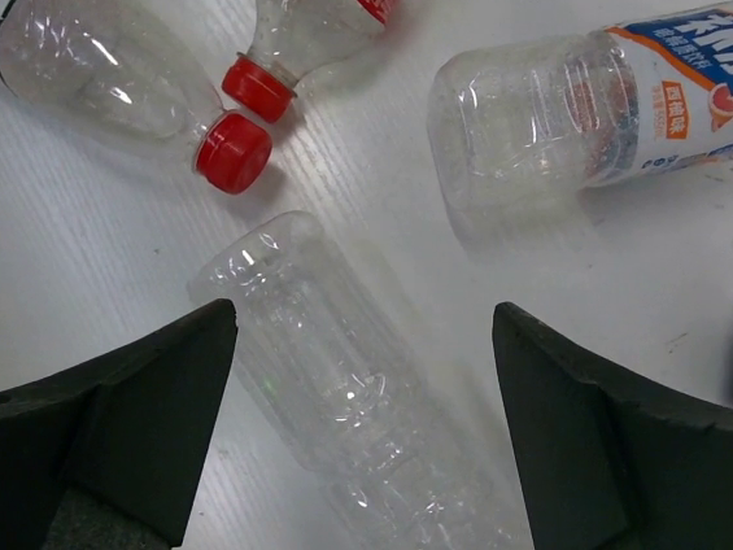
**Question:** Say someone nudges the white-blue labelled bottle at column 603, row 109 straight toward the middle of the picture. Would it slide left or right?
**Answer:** Left.

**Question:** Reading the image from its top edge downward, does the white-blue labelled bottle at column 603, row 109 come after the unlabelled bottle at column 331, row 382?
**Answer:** No.

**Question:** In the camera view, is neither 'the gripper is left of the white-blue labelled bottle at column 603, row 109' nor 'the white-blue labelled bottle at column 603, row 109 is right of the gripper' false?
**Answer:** Yes.

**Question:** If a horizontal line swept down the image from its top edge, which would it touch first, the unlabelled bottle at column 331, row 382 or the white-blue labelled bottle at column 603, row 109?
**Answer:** The white-blue labelled bottle.

